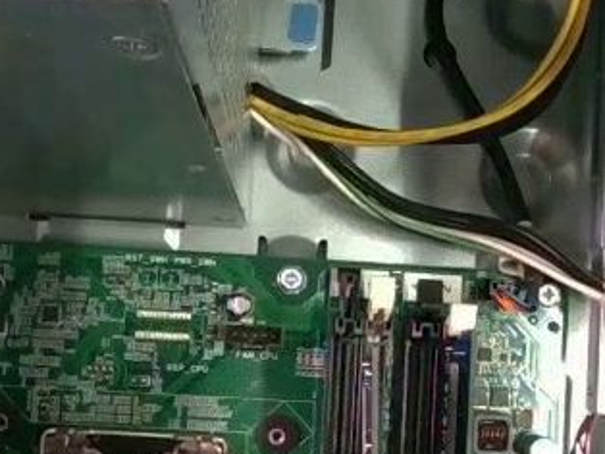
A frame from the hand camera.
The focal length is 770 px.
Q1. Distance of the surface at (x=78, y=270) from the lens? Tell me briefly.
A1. The z-distance from the camera to the surface at (x=78, y=270) is 212 mm.

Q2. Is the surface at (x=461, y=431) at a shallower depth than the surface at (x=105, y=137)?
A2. No

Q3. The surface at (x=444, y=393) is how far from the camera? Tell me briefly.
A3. The range from the camera to the surface at (x=444, y=393) is 198 mm.

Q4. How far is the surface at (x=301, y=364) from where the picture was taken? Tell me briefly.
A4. In this image, the depth of the surface at (x=301, y=364) is roughly 210 mm.

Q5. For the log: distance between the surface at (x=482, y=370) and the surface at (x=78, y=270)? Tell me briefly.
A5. The surface at (x=78, y=270) lies at a distance from the surface at (x=482, y=370) of about 116 mm.

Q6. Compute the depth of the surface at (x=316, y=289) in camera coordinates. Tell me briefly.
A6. From where the picture was taken, the surface at (x=316, y=289) is about 212 mm away.

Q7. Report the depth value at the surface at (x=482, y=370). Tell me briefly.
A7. From the lens, the surface at (x=482, y=370) is about 210 mm away.

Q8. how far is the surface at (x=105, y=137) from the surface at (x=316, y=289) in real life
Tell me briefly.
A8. Measured in 3D, the distance from the surface at (x=316, y=289) to the surface at (x=105, y=137) is 96 mm.

